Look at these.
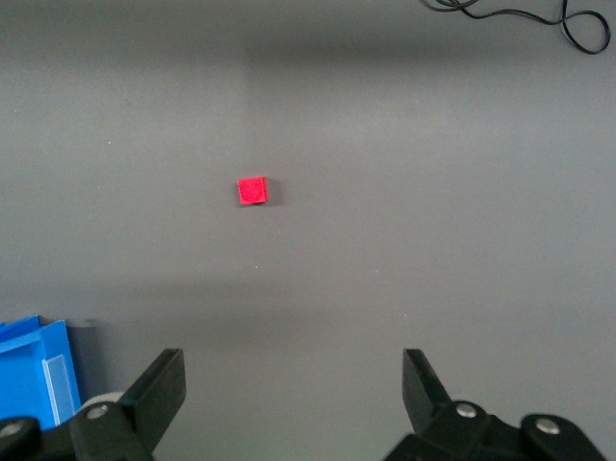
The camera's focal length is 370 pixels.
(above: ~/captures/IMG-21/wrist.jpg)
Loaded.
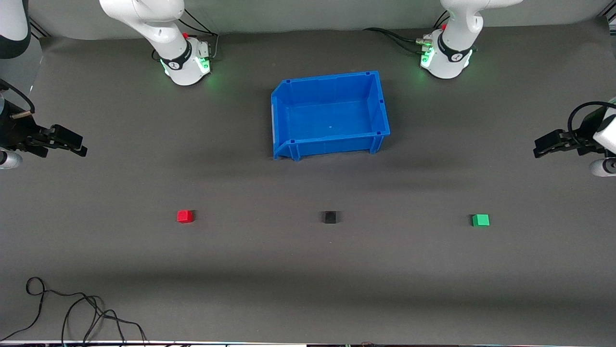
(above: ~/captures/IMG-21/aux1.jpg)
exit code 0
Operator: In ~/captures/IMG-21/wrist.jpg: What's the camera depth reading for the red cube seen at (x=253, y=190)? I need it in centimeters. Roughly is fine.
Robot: 56
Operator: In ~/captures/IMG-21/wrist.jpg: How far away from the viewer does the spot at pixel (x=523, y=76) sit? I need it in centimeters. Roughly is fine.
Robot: 54
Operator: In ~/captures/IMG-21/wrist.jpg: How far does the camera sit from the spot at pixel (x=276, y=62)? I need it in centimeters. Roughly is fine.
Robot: 55
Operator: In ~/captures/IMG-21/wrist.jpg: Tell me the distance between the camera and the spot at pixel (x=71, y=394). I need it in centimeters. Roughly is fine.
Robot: 59
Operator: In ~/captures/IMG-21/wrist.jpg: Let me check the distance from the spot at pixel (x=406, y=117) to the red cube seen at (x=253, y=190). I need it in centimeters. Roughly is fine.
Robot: 25
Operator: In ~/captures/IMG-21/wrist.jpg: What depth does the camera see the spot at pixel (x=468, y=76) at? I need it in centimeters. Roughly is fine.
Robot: 54
